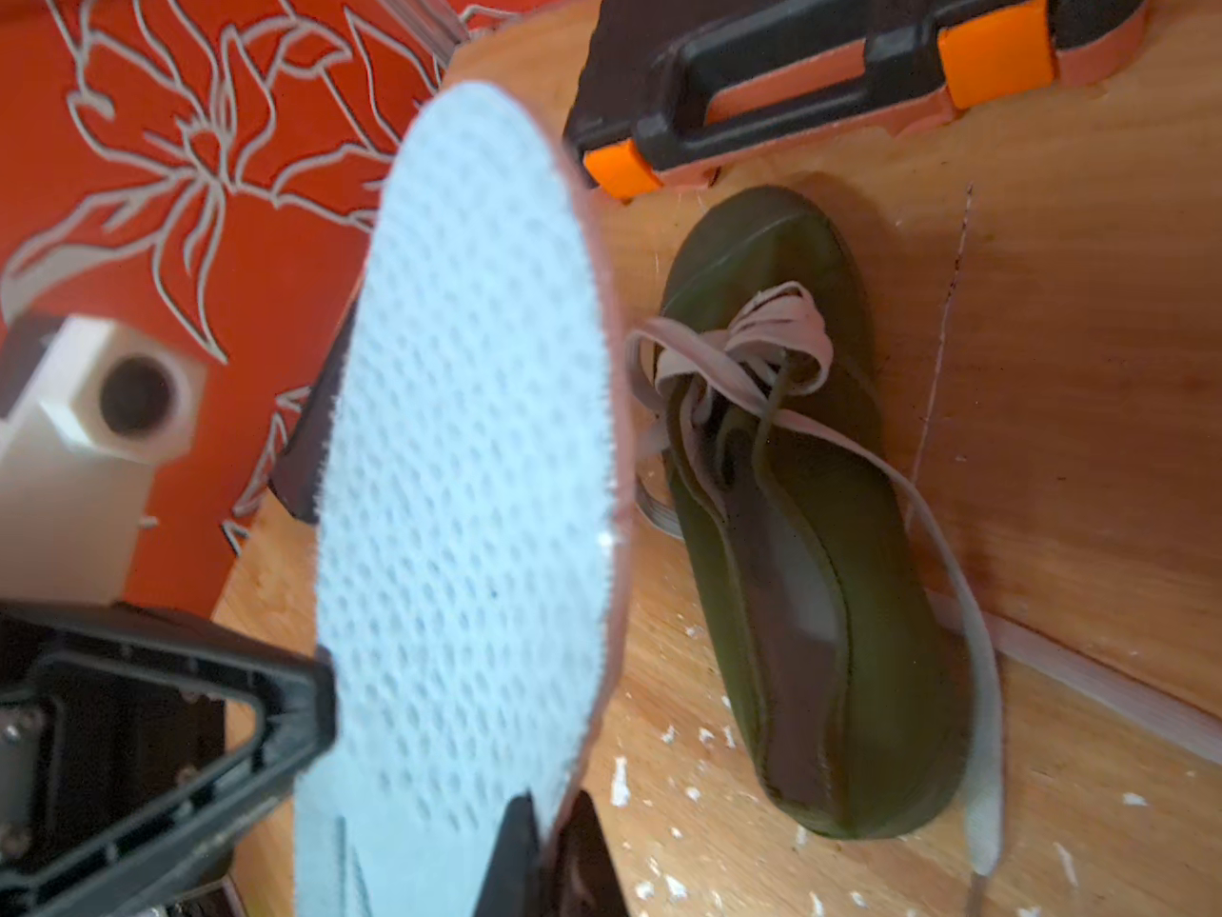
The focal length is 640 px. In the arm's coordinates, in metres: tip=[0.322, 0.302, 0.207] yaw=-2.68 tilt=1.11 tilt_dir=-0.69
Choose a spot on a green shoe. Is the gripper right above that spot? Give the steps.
Green shoe: at (847, 689)
Spot straight below the gripper: (833, 835)
Error right in the picture: about 0.009 m
Error up in the picture: about 0.037 m
Picture right, in the arm's axes = (cos(yaw), sin(yaw)) = (cos(-2.68), sin(-2.68)) = (-0.895, -0.445)
Picture up, in the arm's axes = (-sin(yaw), cos(yaw)) = (0.445, -0.895)
Move = error right * picture right + error up * picture up = 0.009 * (-0.895, -0.445) + 0.037 * (0.445, -0.895) = (0.008, -0.037) m
New position = tip + move = (0.322, 0.302) + (0.008, -0.037) = (0.330, 0.265) m
Distance to move = sqrt(0.008^2 + (-0.037)^2) = 0.038 m
Lined up (within 0.02 m)? 0.038 >= 0.02, so no
